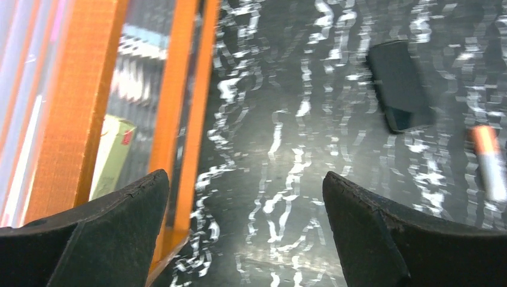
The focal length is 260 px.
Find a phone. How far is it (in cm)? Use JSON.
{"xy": [402, 95], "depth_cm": 41.2}
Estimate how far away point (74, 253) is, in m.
0.069
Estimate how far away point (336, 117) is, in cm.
41.2
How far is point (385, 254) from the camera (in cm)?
8.2
